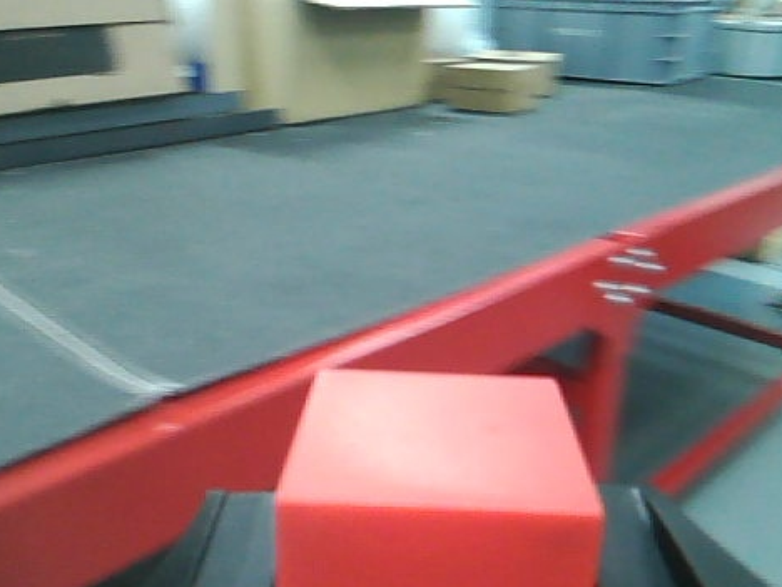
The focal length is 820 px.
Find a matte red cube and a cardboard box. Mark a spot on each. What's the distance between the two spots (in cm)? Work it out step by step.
Matte red cube: at (443, 520), depth ~ 8.8 cm
Cardboard box: at (316, 49), depth ~ 165.1 cm
Offset in the image plane ~ 59.1 cm
Depth offset = 165.1 - 8.8 = 156.3 cm
Distance = sqrt(offset in the image plane**2 + depth offset**2) = sqrt(59.1**2 + 156.3**2) = 167.1 cm
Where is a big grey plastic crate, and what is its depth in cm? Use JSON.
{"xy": [640, 44], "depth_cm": 223.9}
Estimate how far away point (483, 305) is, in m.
0.832
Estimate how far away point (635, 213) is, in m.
1.115
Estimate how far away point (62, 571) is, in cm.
56.8
